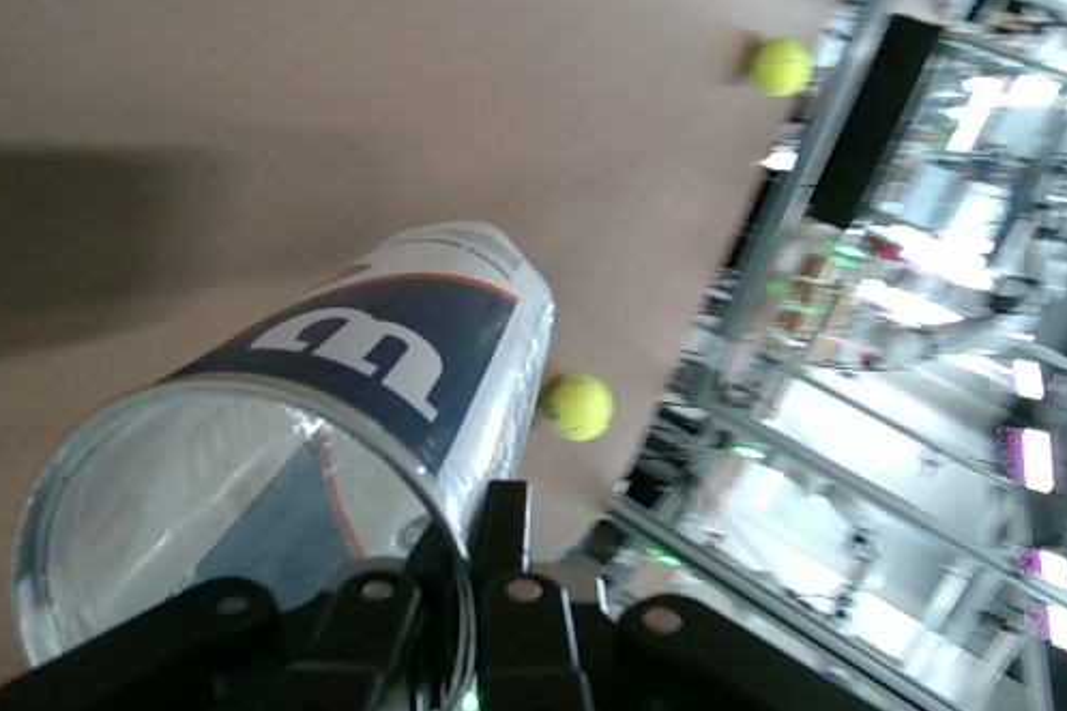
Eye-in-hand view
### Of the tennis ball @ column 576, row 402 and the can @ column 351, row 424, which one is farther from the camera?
The tennis ball

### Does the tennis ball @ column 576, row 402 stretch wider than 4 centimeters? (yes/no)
Yes

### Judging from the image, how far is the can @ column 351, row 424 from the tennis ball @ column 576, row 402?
Approximately 751 millimeters

